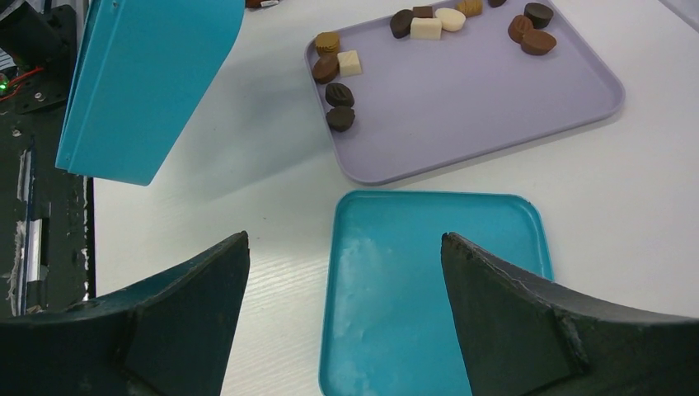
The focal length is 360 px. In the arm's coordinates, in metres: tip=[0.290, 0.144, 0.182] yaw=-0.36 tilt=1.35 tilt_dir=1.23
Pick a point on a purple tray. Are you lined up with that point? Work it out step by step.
Purple tray: at (459, 98)
Where the gripper would land if lowered straight down: (360, 309)
Offset right in the picture ≈ 0.112 m
Offset up in the picture ≈ 0.220 m
Picture right, in the arm's axes = (cos(yaw), sin(yaw)) = (cos(-0.36), sin(-0.36)) = (0.936, -0.352)
Picture up, in the arm's axes = (-sin(yaw), cos(yaw)) = (0.352, 0.936)
Move = offset right · picture right + offset up · picture up = 0.112 · (0.936, -0.352) + 0.220 · (0.352, 0.936) = (0.182, 0.166) m
Goal = tip + move = (0.290, 0.144) + (0.182, 0.166) = (0.472, 0.310) m
Length of the move = √(0.182² + 0.166²) = 0.246 m
Lined up (within 0.02 m)? 0.246 ≥ 0.02, so no
